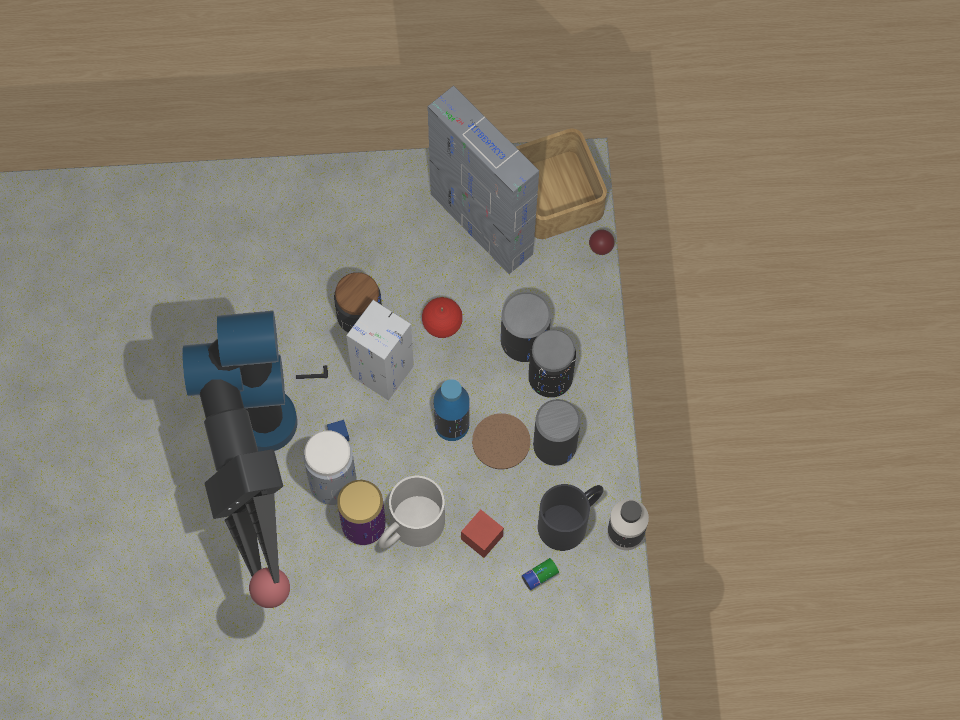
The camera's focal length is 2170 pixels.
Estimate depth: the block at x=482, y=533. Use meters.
approx. 3.19 m
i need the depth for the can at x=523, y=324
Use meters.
approx. 3.24 m
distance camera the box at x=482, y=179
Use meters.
approx. 3.17 m
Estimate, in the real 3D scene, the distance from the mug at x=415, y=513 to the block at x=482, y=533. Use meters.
approx. 0.12 m
